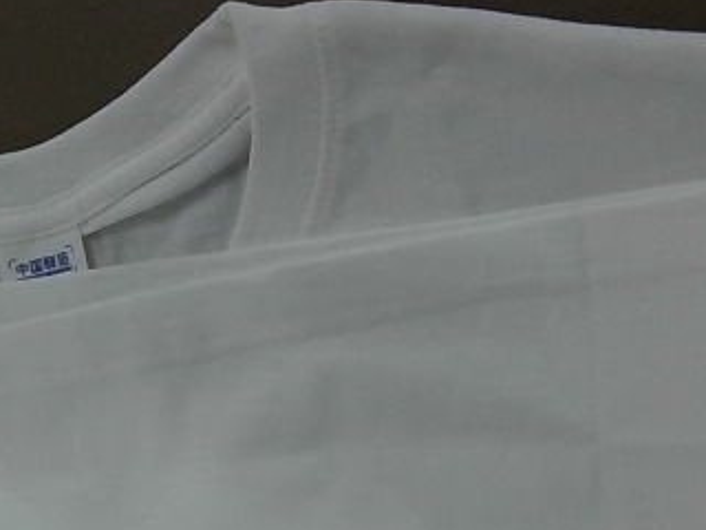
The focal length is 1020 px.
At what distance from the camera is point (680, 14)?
27.6 centimetres

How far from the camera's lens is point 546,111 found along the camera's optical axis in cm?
28.4

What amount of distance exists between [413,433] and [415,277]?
0.04m

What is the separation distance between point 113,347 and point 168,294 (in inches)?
0.99

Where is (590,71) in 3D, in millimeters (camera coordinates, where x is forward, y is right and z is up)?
(280, 62, 51)

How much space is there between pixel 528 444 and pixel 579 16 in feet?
0.38

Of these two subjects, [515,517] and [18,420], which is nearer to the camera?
[515,517]

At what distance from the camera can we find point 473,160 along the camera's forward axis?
28.8 cm

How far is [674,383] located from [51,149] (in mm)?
190

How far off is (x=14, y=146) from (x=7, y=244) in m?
0.03

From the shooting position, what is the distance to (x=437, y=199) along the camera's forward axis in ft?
0.95

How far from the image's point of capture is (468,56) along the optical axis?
11.22 inches

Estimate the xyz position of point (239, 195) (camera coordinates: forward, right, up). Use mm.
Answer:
(297, -33, 20)

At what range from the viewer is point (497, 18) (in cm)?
28.3

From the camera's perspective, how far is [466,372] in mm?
292

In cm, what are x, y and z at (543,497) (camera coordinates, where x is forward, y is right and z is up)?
(29.1, 5.3, -6.5)

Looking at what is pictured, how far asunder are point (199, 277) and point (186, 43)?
2.70 inches

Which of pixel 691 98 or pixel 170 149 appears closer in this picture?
pixel 691 98

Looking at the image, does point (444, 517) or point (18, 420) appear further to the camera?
point (18, 420)

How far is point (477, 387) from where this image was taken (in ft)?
0.96

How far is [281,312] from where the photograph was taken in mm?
300
